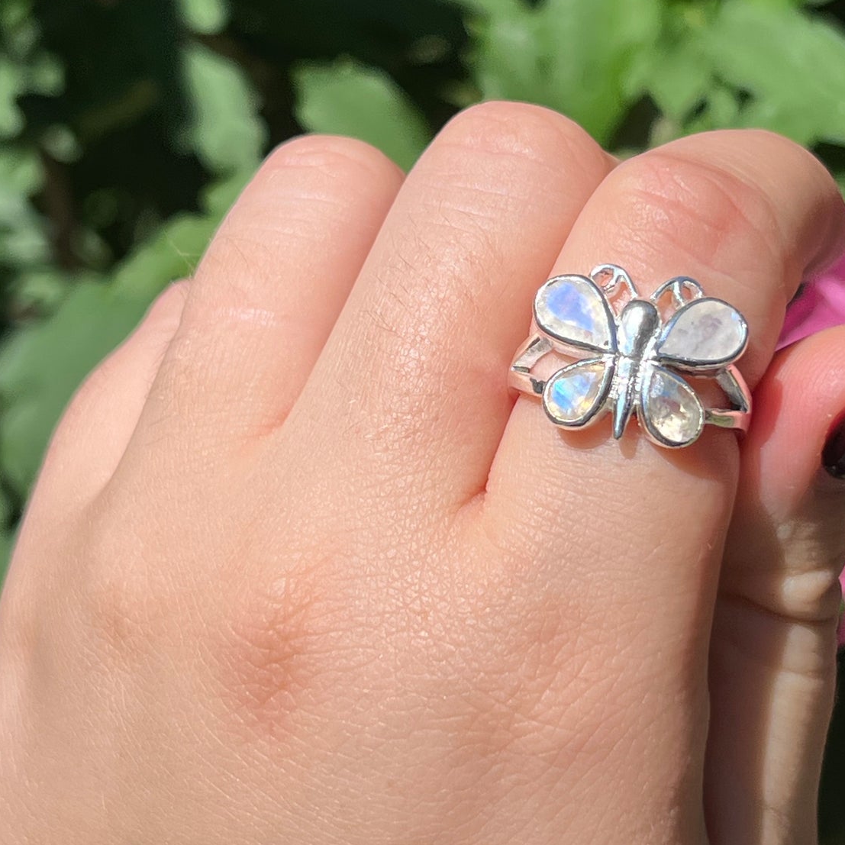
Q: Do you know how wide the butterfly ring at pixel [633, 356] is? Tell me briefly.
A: Looks like 1.9 centimetres.
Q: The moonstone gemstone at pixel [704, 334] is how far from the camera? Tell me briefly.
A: Around 17.5 centimetres.
